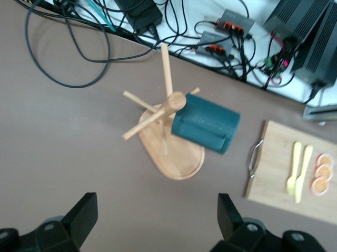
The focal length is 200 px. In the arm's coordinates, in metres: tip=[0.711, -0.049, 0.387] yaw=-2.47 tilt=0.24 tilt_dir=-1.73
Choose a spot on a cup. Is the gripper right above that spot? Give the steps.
Cup: at (206, 123)
Spot straight below the gripper: (140, 162)
Offset right in the picture ≈ 0.093 m
Offset up in the picture ≈ 0.080 m
Picture right, in the arm's axes = (cos(yaw), sin(yaw)) = (cos(-2.47), sin(-2.47)) = (-0.783, -0.622)
Picture up, in the arm's axes = (-sin(yaw), cos(yaw)) = (0.622, -0.783)
Move = offset right · picture right + offset up · picture up = 0.093 · (-0.783, -0.622) + 0.080 · (0.622, -0.783) = (-0.023, -0.120) m
New position = tip + move = (0.711, -0.049) + (-0.023, -0.120) = (0.688, -0.169) m
Length of the move = √((-0.023)² + (-0.120)²) = 0.122 m
Lined up (within 0.02 m)? 0.122 ≥ 0.02, so no
